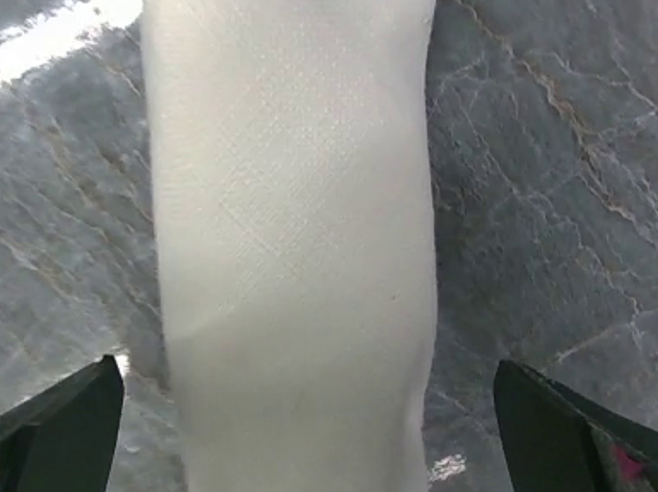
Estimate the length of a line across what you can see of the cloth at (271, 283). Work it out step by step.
Real size ≈ 5.6 cm
Edges: (162, 284), (435, 282)
Apparent size = √((435 − 162)² + (284 − 282)²) = 273 px
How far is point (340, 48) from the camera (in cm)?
12.4
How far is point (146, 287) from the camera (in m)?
0.168
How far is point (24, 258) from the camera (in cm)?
16.6
